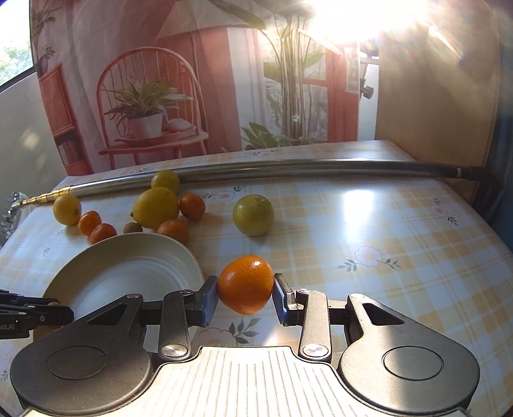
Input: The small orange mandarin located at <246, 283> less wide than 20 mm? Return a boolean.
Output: false
